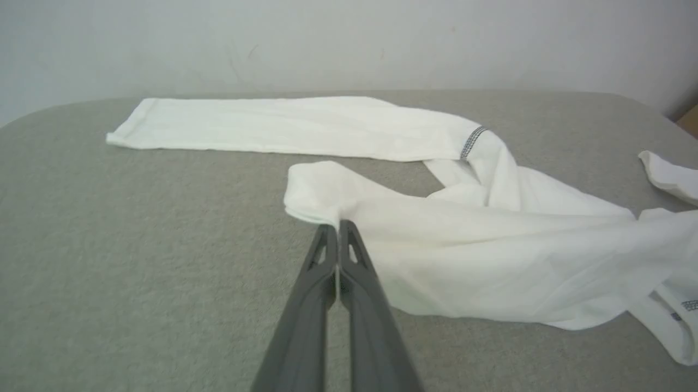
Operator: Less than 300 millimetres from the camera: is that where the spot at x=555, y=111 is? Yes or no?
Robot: No.
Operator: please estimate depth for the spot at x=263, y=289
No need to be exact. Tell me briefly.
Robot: 189 millimetres.
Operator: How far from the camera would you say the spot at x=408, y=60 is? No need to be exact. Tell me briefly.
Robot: Its depth is about 502 millimetres.
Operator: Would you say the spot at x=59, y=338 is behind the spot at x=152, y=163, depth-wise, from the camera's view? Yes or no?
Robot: No.
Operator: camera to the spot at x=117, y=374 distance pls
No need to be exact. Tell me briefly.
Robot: The depth is 150 millimetres.
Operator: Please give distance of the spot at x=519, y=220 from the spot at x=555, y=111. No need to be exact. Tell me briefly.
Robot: It's about 332 millimetres.
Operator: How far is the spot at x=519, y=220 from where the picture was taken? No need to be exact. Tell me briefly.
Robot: Roughly 179 millimetres.
